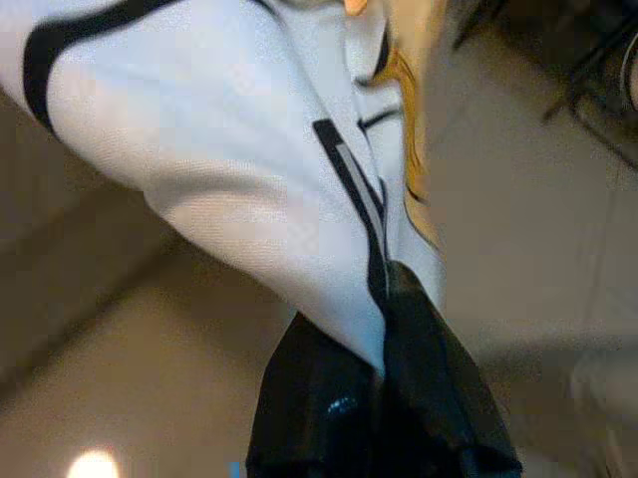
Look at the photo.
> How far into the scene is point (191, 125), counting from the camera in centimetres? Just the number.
7.1
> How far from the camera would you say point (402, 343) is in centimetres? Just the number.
6.4
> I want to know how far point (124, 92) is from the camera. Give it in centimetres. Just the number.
7.6
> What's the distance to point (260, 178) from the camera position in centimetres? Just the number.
6.6
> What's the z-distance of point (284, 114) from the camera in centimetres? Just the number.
7.3
